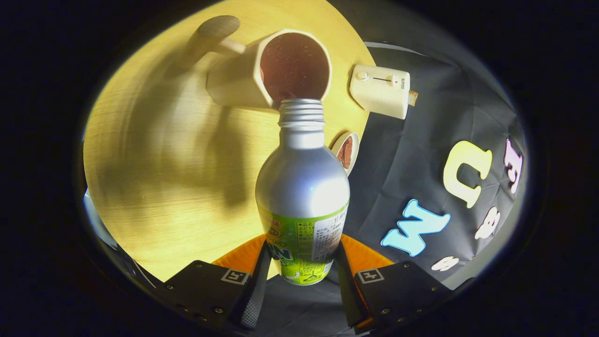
| camera range to pixel [325, 216] | 8.3 centimeters. |
| pixel [241, 274] → pixel [352, 143] length | 51.5 centimeters. |
| pixel [339, 233] compared to pixel [352, 143], nearer | Pixel [339, 233]. |
| pixel [250, 153] observed depth | 24.0 centimeters. |
| pixel [236, 194]/pixel [241, 274] closer to camera | Pixel [241, 274]. |
| spatial distance pixel [250, 153] to pixel [325, 216] | 19.7 centimeters. |
| pixel [199, 137] observed depth | 16.5 centimeters. |
